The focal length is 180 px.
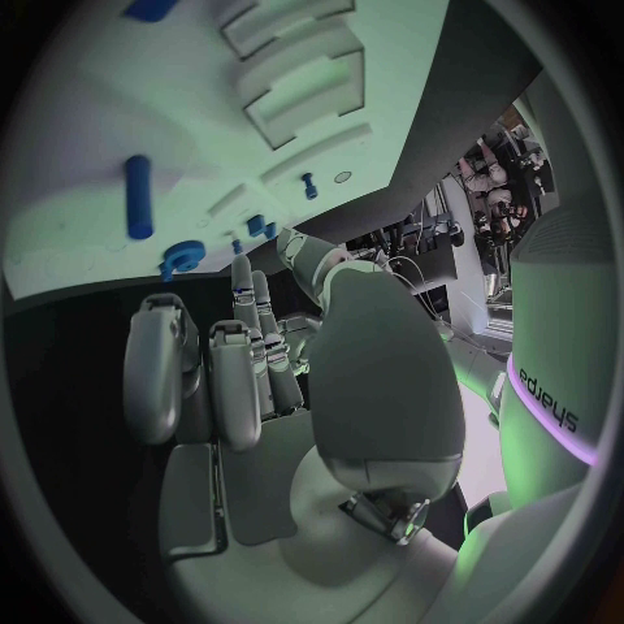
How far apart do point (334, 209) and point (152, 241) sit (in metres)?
0.299

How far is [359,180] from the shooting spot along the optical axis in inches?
8.37

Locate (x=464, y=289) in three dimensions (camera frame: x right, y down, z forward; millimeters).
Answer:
(2727, -307, 2294)

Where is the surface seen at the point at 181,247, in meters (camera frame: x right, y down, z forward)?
(-0.164, -0.067, 0.189)

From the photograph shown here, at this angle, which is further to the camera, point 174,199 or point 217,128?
point 174,199

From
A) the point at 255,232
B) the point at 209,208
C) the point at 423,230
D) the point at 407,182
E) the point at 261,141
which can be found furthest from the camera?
the point at 423,230

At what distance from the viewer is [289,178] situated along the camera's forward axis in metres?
0.160

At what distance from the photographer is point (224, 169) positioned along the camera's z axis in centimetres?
12.0

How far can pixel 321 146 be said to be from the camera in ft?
0.432

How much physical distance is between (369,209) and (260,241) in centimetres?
26.3

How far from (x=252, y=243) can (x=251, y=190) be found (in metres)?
0.166

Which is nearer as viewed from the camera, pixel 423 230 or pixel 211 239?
pixel 211 239

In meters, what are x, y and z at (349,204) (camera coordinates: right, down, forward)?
(0.082, -0.167, 0.314)

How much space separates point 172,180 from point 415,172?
1.143ft

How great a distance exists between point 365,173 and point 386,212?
0.983 ft

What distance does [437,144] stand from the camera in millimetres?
163

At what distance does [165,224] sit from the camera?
0.458ft

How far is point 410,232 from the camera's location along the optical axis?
3.982 feet

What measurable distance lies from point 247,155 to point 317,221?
245 mm

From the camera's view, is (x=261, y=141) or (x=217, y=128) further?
(x=261, y=141)

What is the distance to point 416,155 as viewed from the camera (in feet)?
0.612

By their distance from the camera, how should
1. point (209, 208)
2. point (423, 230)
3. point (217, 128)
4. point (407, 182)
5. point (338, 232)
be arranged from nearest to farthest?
point (217, 128) → point (209, 208) → point (407, 182) → point (338, 232) → point (423, 230)

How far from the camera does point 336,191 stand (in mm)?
225
